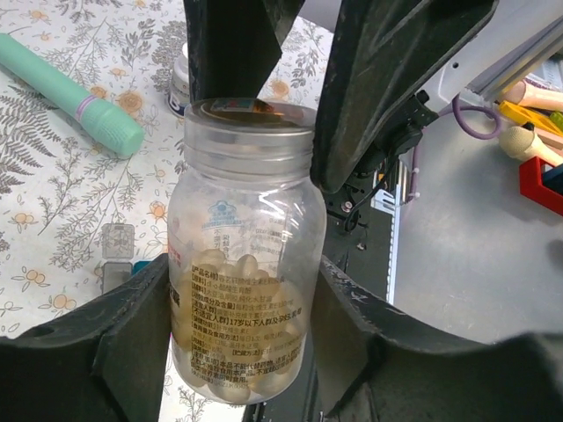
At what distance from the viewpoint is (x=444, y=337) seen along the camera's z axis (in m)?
0.074

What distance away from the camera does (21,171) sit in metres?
0.368

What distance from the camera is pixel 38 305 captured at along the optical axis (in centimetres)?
32.1

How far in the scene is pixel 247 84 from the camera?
0.440ft

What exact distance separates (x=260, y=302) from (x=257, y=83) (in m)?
0.080

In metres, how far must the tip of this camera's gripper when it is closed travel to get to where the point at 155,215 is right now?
0.283

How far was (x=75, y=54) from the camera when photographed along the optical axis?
46.0 centimetres

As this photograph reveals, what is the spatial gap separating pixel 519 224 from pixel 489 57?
1.114ft

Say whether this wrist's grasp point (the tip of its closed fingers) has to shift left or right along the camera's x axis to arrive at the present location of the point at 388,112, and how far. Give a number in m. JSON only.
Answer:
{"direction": "right", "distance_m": 0.047}

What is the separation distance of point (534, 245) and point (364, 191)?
29.9 centimetres

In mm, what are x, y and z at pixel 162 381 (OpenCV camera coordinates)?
(-39, 55, 118)

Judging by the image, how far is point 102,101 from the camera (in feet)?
1.296

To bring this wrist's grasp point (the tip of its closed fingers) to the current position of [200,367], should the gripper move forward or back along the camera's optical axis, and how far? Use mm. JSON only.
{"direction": "back", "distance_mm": 32}

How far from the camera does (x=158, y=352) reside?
0.112 m

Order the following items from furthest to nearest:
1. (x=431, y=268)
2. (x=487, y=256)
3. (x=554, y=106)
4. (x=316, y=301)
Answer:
(x=554, y=106)
(x=487, y=256)
(x=431, y=268)
(x=316, y=301)

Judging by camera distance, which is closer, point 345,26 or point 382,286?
point 345,26

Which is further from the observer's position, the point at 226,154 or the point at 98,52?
the point at 98,52

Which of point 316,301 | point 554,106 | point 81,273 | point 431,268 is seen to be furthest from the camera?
point 554,106

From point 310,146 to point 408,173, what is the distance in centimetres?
50.9

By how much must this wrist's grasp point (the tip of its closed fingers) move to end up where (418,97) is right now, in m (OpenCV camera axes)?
(0.156, -0.138, 0.256)

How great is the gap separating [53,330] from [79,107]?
38.8cm

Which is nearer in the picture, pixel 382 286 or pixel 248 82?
pixel 248 82

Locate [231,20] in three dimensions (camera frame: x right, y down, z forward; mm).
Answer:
(-16, -60, 118)

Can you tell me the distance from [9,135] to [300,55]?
1.437 ft

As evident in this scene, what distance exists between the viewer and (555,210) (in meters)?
0.661

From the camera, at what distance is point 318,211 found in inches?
4.33

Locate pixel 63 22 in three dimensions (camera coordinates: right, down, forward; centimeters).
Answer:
(-28.9, -25.1, 47.6)
